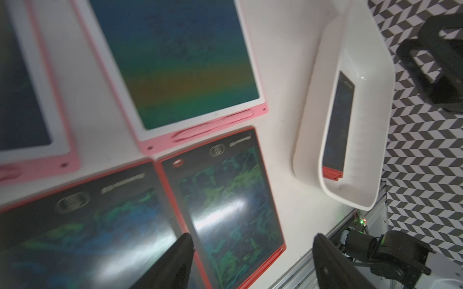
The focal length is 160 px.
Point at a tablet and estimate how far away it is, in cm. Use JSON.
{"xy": [172, 50], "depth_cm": 18.9}
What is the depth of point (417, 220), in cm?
55.2
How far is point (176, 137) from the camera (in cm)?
19.6
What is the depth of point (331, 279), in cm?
7.2
